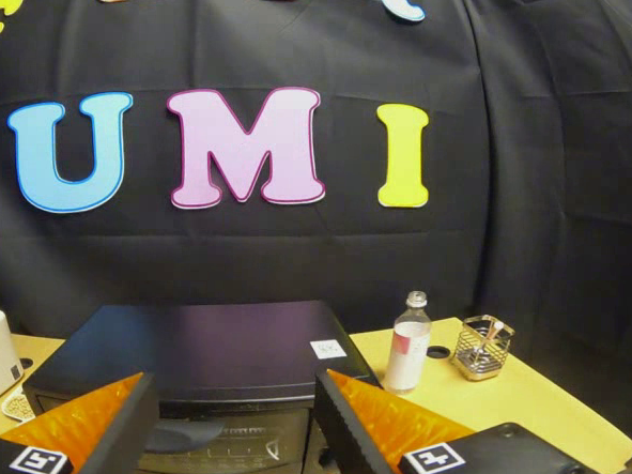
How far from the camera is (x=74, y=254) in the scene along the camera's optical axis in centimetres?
67.7

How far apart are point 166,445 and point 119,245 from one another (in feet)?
2.052

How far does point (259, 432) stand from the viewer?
262 millimetres

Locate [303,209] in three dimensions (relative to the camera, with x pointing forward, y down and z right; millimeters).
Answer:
(850, -77, -30)

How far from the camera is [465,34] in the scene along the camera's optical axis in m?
0.976

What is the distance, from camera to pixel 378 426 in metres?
0.097

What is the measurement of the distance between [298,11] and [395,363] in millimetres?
995

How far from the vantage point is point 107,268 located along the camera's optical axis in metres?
0.709

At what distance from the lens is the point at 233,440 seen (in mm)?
261

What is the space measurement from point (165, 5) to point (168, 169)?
0.536 metres

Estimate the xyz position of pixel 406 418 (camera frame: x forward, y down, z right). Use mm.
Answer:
(100, 69, 34)

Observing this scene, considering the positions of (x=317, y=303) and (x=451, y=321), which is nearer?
(x=317, y=303)

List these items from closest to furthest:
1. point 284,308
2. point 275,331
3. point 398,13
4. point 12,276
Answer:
1. point 275,331
2. point 284,308
3. point 12,276
4. point 398,13

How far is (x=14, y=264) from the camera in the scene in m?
0.617

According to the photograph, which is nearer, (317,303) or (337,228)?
(317,303)

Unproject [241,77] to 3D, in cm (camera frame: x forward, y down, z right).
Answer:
(76.4, -45.0, -16.4)

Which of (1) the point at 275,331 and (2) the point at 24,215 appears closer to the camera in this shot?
(1) the point at 275,331

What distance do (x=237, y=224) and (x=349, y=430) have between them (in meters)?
0.741

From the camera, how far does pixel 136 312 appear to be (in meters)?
0.424

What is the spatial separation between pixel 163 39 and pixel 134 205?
501 millimetres

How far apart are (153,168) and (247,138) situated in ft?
0.774

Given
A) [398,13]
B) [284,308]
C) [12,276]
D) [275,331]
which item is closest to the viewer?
[275,331]

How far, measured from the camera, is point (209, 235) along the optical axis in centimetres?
78.3
